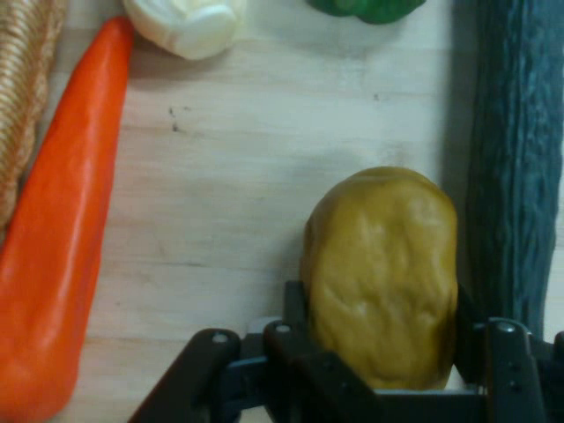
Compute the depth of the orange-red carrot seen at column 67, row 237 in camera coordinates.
20.4 centimeters
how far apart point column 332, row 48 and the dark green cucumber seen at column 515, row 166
10.6 centimeters
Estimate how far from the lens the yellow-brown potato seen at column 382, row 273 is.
15.7 centimeters
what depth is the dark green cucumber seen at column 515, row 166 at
21.7 centimeters
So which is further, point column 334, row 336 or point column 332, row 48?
point column 332, row 48
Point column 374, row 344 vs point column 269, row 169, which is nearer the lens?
point column 374, row 344
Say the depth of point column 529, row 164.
21.6 centimeters
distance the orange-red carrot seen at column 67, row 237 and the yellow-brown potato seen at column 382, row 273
12.1 centimeters
